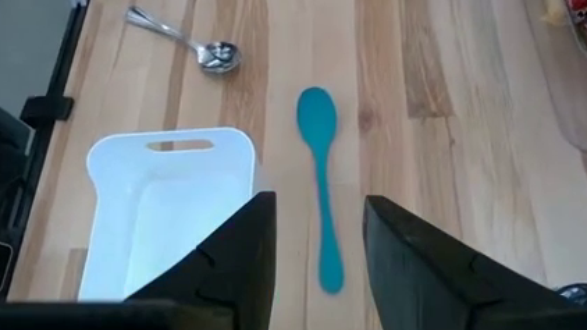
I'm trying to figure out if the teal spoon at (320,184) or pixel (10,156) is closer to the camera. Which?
The teal spoon at (320,184).

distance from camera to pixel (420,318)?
7.4 centimetres.

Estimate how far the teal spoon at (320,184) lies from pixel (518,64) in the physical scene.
20.9 centimetres.

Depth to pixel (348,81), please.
43.0 centimetres.

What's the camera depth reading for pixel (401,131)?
40.2 centimetres.

